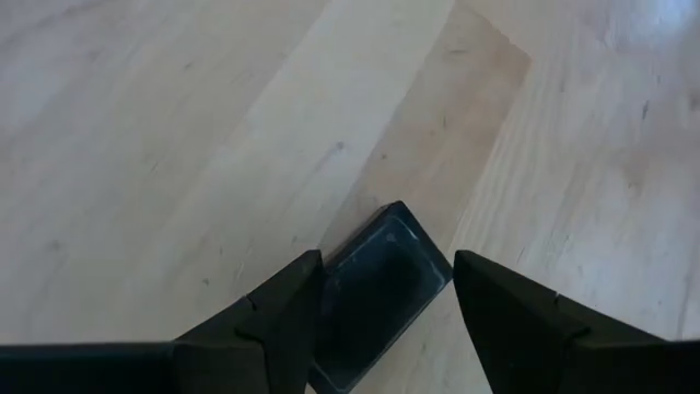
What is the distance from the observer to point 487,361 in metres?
0.086

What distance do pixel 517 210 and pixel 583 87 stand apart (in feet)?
0.225

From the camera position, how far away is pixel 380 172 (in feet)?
0.403

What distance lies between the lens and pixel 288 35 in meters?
0.115

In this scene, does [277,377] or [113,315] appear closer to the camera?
[277,377]

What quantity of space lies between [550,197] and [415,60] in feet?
0.263

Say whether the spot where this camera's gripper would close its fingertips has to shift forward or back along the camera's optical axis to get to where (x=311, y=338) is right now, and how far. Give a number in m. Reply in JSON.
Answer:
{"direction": "back", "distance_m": 0.019}

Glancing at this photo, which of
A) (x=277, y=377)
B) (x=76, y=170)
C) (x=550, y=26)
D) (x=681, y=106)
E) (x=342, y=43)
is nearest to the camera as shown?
(x=277, y=377)

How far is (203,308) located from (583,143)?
165 mm

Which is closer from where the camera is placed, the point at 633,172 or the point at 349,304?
the point at 349,304

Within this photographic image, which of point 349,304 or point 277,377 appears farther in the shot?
point 349,304

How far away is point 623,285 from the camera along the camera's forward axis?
0.159 metres

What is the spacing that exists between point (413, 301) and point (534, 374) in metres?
0.042

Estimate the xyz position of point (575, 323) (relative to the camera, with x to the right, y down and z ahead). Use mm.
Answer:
(39, 22, 62)

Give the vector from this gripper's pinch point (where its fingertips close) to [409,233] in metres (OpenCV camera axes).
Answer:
(0.007, -0.009, -0.005)

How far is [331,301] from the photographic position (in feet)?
0.323

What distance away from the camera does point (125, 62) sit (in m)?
0.099

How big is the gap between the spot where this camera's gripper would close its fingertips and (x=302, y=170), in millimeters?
39

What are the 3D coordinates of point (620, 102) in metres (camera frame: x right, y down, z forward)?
(0.127, -0.046, 0.166)

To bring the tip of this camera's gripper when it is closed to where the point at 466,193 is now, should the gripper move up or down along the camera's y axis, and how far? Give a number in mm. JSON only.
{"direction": "up", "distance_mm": 22}

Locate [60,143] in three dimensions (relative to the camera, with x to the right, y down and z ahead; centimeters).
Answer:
(-7.8, -1.5, 9.3)

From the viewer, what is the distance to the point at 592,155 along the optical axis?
0.157m

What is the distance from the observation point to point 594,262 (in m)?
0.154

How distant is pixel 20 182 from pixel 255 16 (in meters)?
0.079

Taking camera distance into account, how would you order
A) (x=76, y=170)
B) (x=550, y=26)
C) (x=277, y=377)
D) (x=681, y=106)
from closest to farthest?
(x=277, y=377)
(x=76, y=170)
(x=550, y=26)
(x=681, y=106)

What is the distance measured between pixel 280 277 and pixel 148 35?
80mm

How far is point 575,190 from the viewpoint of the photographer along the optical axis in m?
0.153
